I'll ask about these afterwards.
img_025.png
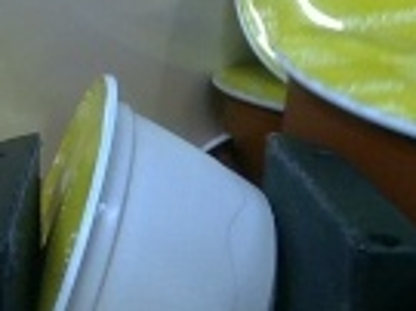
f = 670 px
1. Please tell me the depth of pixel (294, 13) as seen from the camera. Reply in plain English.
In this image, the depth of pixel (294, 13) is roughly 15.1 cm.
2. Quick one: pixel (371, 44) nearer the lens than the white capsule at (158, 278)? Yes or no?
No
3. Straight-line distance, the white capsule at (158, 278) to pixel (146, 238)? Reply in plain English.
The segment joining the white capsule at (158, 278) and pixel (146, 238) has a length of 0.5 cm.
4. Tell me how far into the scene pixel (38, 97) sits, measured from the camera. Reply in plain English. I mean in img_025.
The distance between the lens and pixel (38, 97) is 11.5 cm.
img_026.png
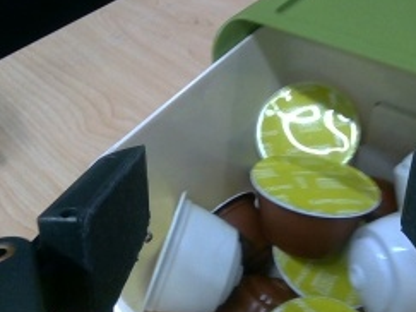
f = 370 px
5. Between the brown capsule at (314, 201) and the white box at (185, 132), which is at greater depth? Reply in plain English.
Comparing how far the brown capsule at (314, 201) and the white box at (185, 132) are from the camera, the farther is the white box.
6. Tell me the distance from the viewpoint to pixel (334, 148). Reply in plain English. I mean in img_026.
Pixel (334, 148) is at a depth of 18.5 cm.
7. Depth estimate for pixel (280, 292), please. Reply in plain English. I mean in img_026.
The range from the camera to pixel (280, 292) is 15.6 cm.
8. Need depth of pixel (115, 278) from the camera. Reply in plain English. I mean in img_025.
The distance from the camera to pixel (115, 278) is 7.6 cm.
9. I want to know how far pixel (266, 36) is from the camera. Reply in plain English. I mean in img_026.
The camera is separated from pixel (266, 36) by 17.6 cm.
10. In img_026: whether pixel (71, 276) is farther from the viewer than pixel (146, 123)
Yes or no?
No
